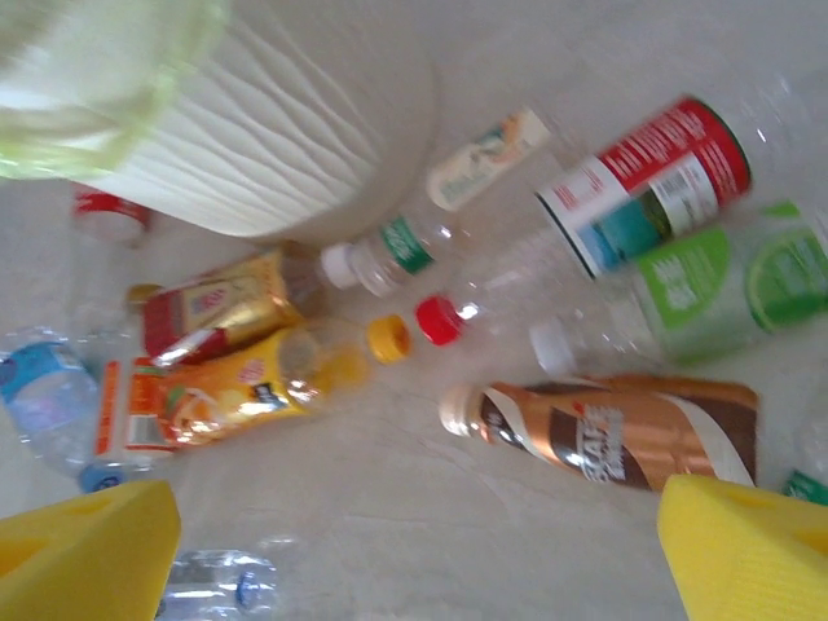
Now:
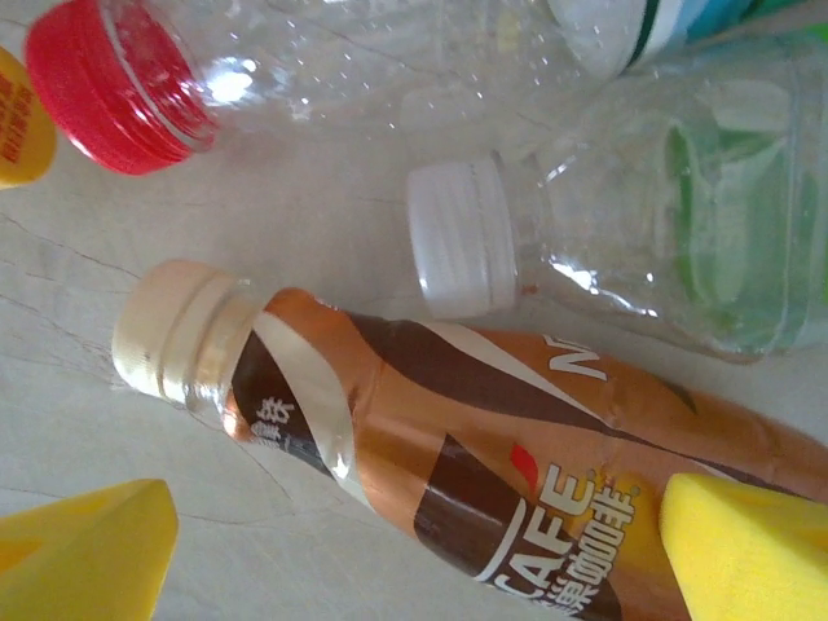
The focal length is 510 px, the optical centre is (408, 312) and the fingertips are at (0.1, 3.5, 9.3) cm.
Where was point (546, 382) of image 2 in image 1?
[588, 381]
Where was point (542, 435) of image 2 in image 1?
[584, 396]
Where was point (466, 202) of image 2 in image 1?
[550, 333]
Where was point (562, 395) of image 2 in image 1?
[593, 384]
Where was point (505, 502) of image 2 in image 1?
[574, 423]
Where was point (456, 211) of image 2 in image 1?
[548, 337]
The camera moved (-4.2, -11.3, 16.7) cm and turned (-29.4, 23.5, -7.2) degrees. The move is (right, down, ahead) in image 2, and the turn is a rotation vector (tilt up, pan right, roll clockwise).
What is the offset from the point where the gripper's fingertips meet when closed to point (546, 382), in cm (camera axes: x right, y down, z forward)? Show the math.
Same point in image 1: (588, 381)
Lens distortion: small
With the camera's turn undone = (588, 381) rotated by (29.4, -23.5, 7.2) degrees = (379, 119)
Shift in y = 119 - 382 = -263 px
Pixels from centre = 119 - 312 = -193 px
Depth = (focal length * move down - pixels from centre * move ahead) / shift = (510 * (-11.3) - (-193) * 16.7) / (-263) = (-5763 - (-3223.1)) / (-263) = -2539.9 / (-263) = 9.7 cm
Right of the camera = (x - centre x) * depth / focal length = (546 - 408) * 9.7 / 510 = 2.6 cm
Down from the camera = (y - centre y) * depth / focal length = (382 - 312) * 9.7 / 510 = 1.3 cm
Offset = (right, down, depth) - fingertips = (2.6, 1.3, 9.7) - (0.1, 3.5, 9.3) = (2.5, -2.2, 0.4) cm
Between the fingers? maybe
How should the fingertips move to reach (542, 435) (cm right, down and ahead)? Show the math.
Same point in image 1: (584, 396)
Lens distortion: small
With the camera's turn undone = (584, 396) rotated by (29.4, -23.5, 7.2) degrees = (372, 134)
Shift in y = 134 - 435 = -301 px
Pixels from centre = 134 - 312 = -178 px
Depth = (focal length * move down - pixels from centre * move ahead) / shift = (510 * (-11.3) - (-178) * 16.7) / (-301) = (-5763 - (-2972.6)) / (-301) = -2790.4 / (-301) = 9.3 cm
Right of the camera = (x - centre x) * depth / focal length = (542 - 408) * 9.3 / 510 = 2.4 cm
Down from the camera = (y - centre y) * depth / focal length = (435 - 312) * 9.3 / 510 = 2.2 cm
Offset = (right, down, depth) - fingertips = (2.4, 2.2, 9.3) - (0.1, 3.5, 9.3) = (2.3, -1.3, 0.0) cm
Between the fingers? maybe
